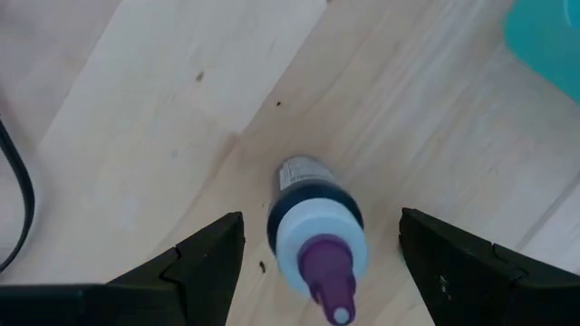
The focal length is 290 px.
side offset the purple-topped food coloring bottle @ (x=317, y=237) (cm; count left as positive)	0.3
